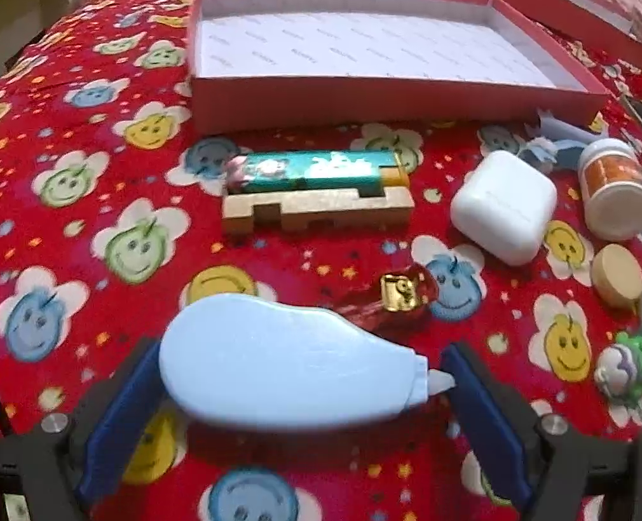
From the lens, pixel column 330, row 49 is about 23.6 centimeters away.
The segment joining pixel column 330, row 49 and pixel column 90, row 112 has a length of 16.0 centimeters.
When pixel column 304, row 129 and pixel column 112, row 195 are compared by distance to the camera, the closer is pixel column 112, row 195.
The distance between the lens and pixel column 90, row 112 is 18.2 centimeters.
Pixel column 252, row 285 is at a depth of 14.1 centimeters.
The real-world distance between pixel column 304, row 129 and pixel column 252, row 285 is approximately 9.0 centimeters.
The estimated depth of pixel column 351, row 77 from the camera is 16.3 centimeters.
